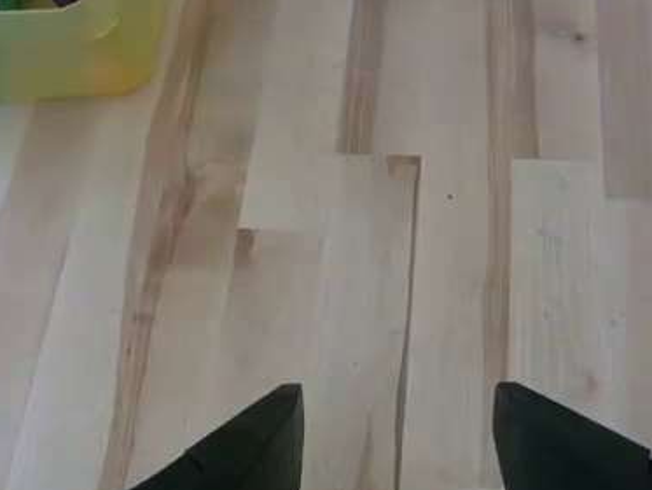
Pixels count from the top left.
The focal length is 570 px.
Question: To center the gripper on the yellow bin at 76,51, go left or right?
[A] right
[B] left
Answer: B

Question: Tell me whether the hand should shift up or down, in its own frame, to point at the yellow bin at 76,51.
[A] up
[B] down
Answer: A

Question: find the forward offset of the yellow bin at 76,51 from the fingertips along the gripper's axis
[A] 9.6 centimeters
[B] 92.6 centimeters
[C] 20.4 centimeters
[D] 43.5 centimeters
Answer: C

